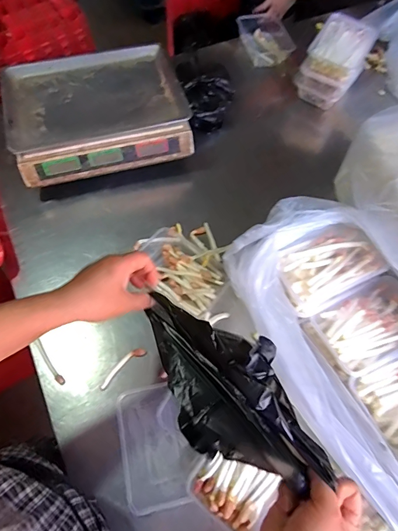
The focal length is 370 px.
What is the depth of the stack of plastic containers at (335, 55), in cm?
86.5
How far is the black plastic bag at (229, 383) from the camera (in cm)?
40.7
